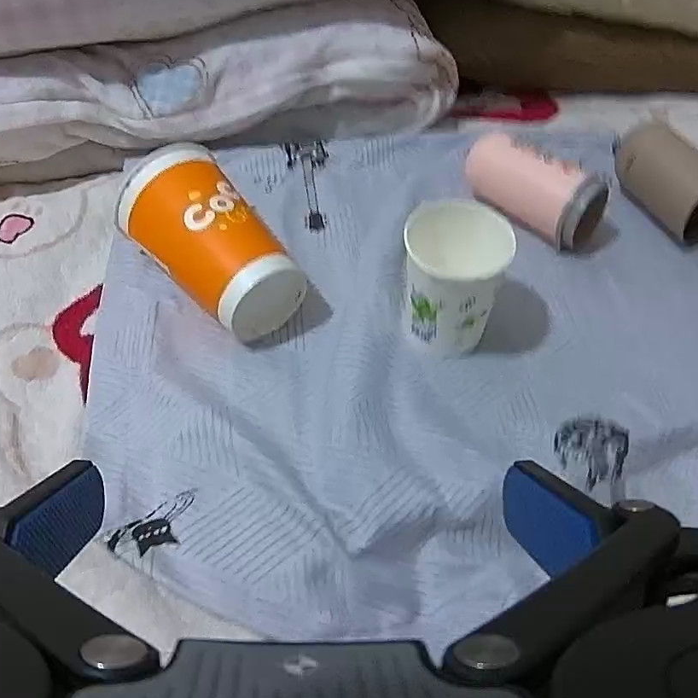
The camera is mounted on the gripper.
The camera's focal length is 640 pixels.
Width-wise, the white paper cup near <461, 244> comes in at six centimetres.
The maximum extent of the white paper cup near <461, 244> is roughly ten centimetres.
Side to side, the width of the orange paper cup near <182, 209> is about seven centimetres.
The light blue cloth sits thirty-four centimetres from the camera.
